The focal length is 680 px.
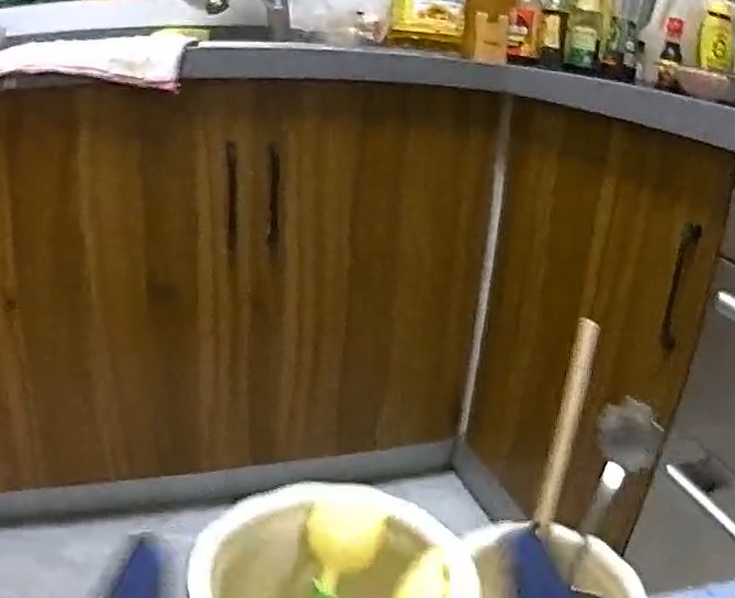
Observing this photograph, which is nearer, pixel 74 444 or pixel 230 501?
pixel 74 444

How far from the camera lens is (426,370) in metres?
1.204

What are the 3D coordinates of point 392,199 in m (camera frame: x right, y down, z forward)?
(0.039, -0.157, 1.058)

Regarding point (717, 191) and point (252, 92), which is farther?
point (252, 92)

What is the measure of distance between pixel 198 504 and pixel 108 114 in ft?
2.277

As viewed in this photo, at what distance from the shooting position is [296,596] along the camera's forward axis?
214 millimetres

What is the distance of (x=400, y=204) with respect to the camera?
1066mm

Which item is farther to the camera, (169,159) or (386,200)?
(386,200)

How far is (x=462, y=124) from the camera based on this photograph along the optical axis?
3.439 feet

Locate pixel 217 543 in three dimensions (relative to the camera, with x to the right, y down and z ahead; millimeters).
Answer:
(-45, 74, 192)

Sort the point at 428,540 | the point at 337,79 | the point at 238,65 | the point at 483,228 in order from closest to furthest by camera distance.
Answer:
1. the point at 428,540
2. the point at 238,65
3. the point at 337,79
4. the point at 483,228

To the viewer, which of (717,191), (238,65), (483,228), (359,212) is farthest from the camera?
(483,228)

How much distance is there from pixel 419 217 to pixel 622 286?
370 mm

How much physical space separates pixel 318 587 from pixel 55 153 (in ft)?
2.699

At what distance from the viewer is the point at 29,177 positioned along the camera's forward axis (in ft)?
2.791

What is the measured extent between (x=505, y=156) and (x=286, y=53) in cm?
39.6

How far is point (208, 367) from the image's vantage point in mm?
1058

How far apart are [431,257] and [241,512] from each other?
0.934m

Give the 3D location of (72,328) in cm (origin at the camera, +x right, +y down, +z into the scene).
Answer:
(-44.3, 3.7, 95.2)

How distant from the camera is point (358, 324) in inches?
44.10

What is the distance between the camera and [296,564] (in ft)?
0.704

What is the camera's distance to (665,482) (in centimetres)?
69.7

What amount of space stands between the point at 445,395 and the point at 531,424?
0.737 feet
